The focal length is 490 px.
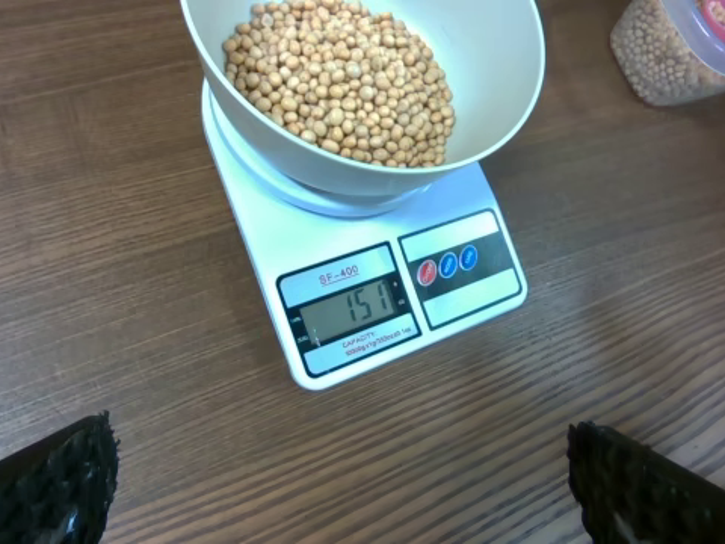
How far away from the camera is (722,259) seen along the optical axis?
0.371 meters

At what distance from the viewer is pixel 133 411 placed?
0.236 meters

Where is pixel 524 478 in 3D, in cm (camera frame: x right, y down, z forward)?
(9.3, 11.8, 28.1)

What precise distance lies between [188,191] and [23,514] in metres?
0.225

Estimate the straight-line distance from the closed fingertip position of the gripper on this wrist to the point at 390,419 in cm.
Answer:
18.2

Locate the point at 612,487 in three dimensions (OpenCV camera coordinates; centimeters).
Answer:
(4.4, 3.8, 8.6)

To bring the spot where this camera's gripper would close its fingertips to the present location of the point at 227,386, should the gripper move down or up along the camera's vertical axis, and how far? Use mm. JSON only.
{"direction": "down", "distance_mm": 25}

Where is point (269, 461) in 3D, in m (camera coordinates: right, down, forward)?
(-0.047, 0.096, 0.247)

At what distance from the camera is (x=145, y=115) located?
0.279 m

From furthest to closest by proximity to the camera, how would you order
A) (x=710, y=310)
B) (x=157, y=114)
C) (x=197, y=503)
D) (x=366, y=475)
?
1. (x=710, y=310)
2. (x=157, y=114)
3. (x=366, y=475)
4. (x=197, y=503)

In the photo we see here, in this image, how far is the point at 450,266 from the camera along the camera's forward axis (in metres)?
0.284

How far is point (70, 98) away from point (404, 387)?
0.248 metres

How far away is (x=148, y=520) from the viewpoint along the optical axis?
226 mm

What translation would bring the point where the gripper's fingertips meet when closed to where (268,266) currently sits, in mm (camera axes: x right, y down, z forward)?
(-46, -37, 157)

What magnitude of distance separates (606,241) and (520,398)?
0.438 ft

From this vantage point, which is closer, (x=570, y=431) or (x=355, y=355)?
(x=355, y=355)

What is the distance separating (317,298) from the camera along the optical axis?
25.6cm

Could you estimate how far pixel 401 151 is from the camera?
0.819 feet

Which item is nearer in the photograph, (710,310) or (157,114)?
(157,114)

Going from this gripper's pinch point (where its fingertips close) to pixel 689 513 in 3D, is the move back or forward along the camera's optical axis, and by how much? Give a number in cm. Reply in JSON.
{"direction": "back", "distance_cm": 2.8}

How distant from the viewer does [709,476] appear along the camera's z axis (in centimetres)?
31.5

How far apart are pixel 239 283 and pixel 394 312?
0.284 feet

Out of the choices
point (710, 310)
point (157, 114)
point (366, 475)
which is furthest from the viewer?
point (710, 310)

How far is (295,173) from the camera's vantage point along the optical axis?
0.220 m

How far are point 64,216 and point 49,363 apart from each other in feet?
0.249

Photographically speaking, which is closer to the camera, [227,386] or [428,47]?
[227,386]

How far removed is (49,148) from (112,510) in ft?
0.617
